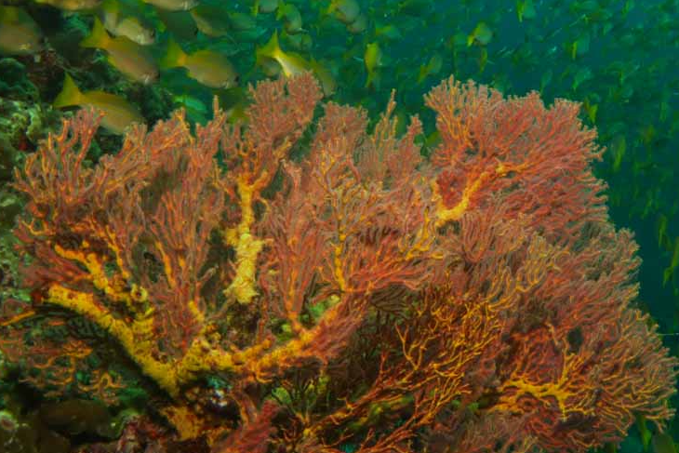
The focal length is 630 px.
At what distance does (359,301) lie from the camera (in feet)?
8.46

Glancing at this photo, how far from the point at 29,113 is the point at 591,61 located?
21730 mm

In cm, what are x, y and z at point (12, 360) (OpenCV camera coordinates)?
(-136, 57, 306)

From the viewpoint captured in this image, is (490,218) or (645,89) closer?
(490,218)

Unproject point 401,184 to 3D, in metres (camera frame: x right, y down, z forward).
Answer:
(0.28, -0.19, 2.76)

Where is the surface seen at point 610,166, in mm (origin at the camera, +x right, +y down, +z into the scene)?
(5973, -1318, 13019)

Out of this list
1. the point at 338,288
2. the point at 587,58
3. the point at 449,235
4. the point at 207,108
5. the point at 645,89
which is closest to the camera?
the point at 338,288

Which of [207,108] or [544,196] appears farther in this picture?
[207,108]

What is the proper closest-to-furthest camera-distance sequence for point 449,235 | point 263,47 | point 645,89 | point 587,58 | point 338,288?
1. point 338,288
2. point 449,235
3. point 263,47
4. point 645,89
5. point 587,58

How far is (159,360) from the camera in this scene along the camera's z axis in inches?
112

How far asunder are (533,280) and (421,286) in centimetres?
67

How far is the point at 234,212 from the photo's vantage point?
3.35 m

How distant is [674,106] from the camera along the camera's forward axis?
85.6 feet

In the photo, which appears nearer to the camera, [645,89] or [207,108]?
[207,108]

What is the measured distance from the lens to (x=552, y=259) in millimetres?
3203

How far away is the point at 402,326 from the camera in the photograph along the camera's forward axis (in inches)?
108

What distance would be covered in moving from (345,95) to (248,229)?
9.44 metres

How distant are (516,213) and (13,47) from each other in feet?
11.4

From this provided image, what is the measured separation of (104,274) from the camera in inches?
109

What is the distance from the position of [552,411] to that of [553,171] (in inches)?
56.0

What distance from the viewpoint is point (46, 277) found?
9.17 ft

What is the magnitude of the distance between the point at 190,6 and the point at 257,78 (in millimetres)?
5604

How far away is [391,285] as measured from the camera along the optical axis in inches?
104
